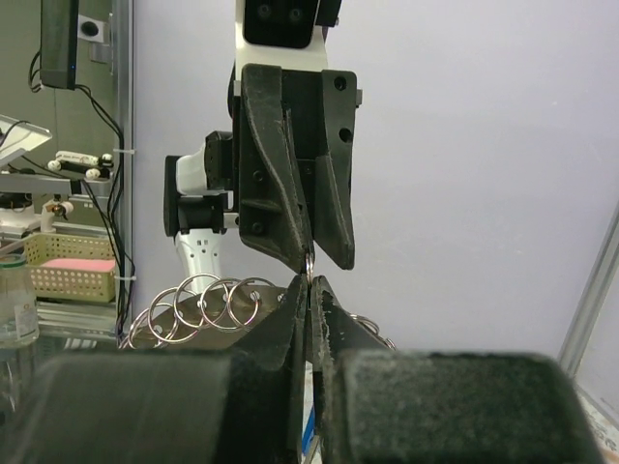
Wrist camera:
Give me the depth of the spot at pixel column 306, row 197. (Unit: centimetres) Its depth is about 22.3 cm.
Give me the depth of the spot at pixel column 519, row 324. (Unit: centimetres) Its depth is about 86.4 cm.
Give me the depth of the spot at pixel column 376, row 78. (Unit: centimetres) Its depth is about 70.3 cm.
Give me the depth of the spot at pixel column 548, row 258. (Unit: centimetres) Its depth is about 81.8 cm.
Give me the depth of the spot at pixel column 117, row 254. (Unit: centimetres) Its depth is about 75.9 cm.
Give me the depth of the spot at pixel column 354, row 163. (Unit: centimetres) Its depth is about 74.8 cm.
